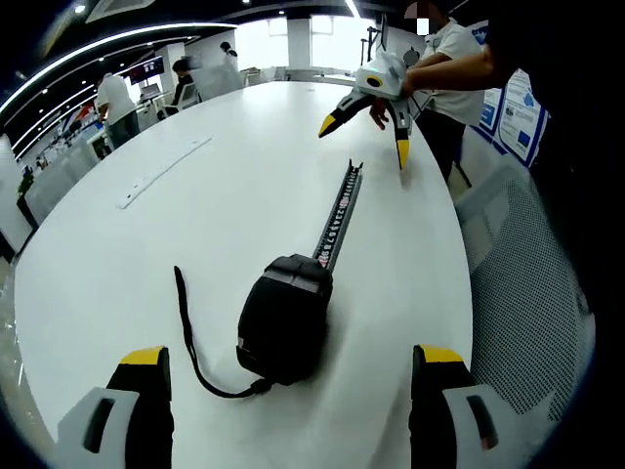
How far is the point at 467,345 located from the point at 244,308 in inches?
9.03

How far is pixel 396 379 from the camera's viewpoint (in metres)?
0.14

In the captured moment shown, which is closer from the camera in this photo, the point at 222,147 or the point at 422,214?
the point at 422,214

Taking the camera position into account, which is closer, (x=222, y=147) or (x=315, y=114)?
(x=222, y=147)

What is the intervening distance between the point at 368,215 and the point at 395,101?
0.23m

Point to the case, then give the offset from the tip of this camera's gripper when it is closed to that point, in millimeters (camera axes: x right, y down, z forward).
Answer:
[285,315], offset (-12, -23, -12)

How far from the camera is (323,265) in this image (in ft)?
0.70

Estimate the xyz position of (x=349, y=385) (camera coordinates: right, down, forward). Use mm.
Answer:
(39, 117, 143)

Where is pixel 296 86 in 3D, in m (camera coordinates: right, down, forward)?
(-0.043, -1.154, 1.160)

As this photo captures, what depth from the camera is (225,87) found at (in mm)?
1149

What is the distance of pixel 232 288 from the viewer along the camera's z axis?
20.1cm

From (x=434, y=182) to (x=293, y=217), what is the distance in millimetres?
308

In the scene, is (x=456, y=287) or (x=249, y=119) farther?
(x=249, y=119)

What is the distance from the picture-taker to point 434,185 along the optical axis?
13.38 inches

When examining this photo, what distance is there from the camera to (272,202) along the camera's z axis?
0.936 ft

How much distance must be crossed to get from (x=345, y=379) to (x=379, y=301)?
0.278 feet

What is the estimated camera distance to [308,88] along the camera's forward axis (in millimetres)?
1096

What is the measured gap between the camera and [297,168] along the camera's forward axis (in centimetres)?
34.6
